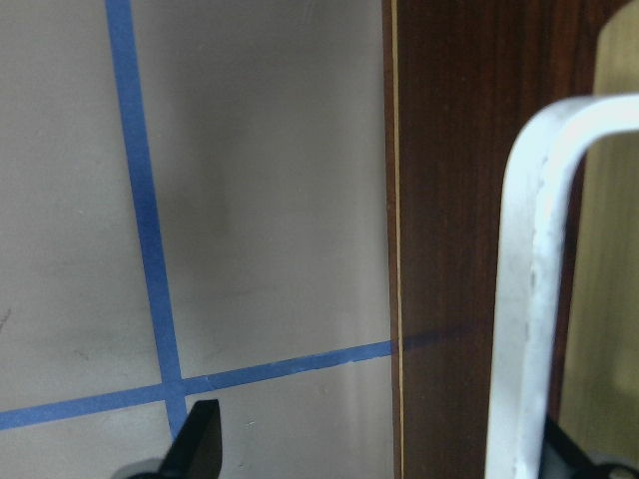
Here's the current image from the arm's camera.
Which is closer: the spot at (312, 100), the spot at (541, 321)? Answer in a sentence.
The nearer one is the spot at (541, 321).
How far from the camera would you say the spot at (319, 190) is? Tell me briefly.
Looks like 24.5 centimetres.
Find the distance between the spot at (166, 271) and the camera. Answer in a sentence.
It's 23.2 centimetres away.
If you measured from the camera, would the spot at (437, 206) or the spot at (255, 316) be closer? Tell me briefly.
Looks like the spot at (437, 206).
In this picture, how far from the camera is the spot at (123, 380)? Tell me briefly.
Roughly 23.9 centimetres from the viewpoint.
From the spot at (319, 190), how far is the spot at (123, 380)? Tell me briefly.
Roughly 14.2 centimetres.
